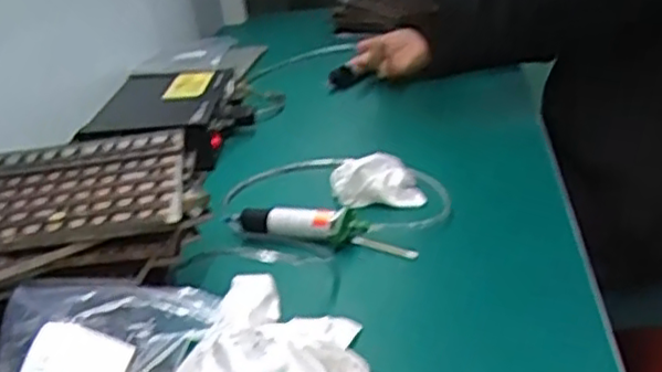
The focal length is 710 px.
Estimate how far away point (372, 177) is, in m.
0.715
